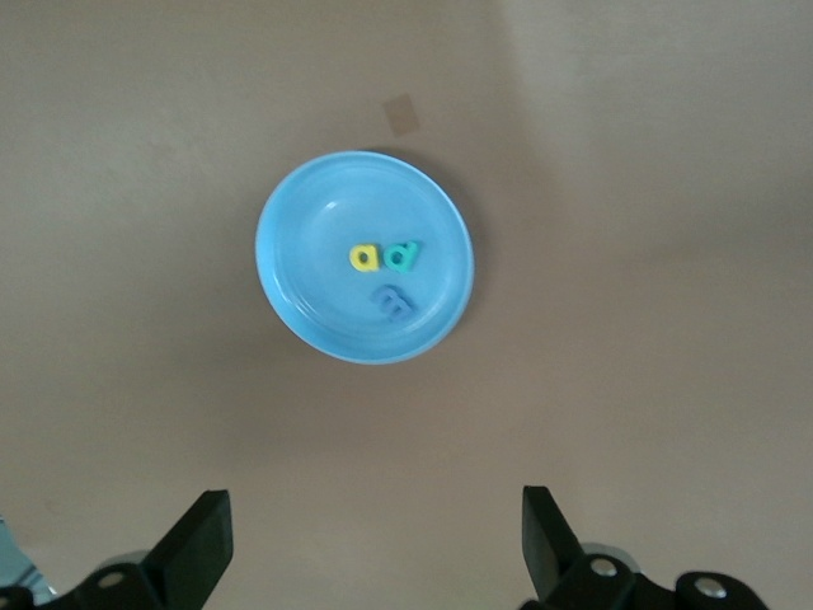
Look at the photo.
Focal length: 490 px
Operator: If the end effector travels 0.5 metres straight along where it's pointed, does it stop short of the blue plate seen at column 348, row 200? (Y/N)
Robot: N
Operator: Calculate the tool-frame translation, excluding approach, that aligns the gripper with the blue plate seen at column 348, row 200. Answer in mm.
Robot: Shift 46 millimetres left and 136 millimetres up.
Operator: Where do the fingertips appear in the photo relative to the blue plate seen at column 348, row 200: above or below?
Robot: In the photo, the fingertips are below the blue plate seen at column 348, row 200.
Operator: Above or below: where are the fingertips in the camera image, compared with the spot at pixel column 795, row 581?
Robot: In the camera image, the fingertips are above the spot at pixel column 795, row 581.
